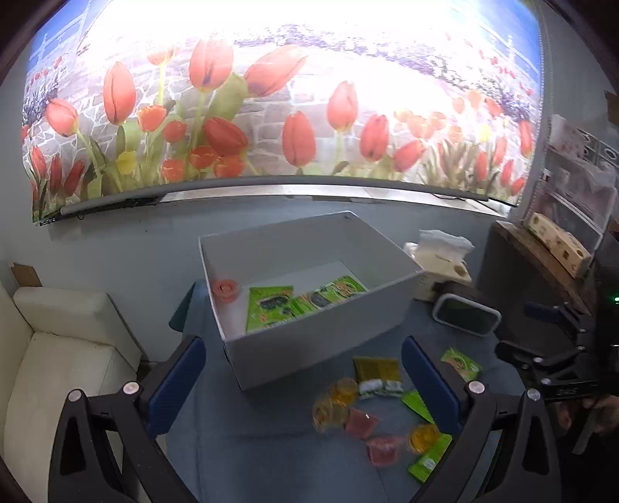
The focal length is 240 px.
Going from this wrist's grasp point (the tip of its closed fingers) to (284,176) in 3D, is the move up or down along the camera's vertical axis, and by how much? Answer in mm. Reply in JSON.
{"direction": "up", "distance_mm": 200}

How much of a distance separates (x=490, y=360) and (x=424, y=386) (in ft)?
1.282

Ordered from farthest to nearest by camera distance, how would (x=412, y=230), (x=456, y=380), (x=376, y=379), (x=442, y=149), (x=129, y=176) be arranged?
(x=412, y=230) → (x=442, y=149) → (x=129, y=176) → (x=376, y=379) → (x=456, y=380)

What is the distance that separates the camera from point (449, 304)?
1.189ft

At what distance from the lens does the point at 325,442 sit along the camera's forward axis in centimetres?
22.9

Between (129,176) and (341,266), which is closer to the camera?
(129,176)

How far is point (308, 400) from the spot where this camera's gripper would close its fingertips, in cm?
19.9

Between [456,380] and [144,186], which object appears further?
[144,186]

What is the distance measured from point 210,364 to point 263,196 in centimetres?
33.7

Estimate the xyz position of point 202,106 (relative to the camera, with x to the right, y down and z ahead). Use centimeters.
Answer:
(-17.6, -27.5, 31.0)

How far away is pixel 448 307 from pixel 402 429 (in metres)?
0.229

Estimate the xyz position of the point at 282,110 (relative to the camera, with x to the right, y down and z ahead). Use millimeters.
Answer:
(-39, -267, 342)

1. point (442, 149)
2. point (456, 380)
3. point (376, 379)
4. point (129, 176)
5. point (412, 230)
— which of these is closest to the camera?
point (456, 380)

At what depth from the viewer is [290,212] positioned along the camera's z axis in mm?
503

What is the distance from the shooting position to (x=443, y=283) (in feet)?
1.302

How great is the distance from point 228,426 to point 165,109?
50.2 centimetres

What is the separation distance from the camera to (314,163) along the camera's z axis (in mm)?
406

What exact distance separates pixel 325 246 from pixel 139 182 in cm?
39.4

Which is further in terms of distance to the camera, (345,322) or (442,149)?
(442,149)

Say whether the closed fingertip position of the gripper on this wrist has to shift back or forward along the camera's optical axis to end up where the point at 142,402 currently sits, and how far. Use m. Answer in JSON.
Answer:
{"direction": "back", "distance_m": 0.074}

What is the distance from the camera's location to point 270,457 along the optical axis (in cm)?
20.7

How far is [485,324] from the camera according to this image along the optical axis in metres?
0.341

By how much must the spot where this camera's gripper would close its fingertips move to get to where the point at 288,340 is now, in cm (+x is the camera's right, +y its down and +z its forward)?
(-1.8, 4.4, 11.8)

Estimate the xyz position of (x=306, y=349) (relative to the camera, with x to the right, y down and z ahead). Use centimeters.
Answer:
(0.1, 10.0, 28.0)

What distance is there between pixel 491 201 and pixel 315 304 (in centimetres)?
73.1

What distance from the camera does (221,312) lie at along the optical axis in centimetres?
37.0

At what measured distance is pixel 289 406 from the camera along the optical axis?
0.872ft
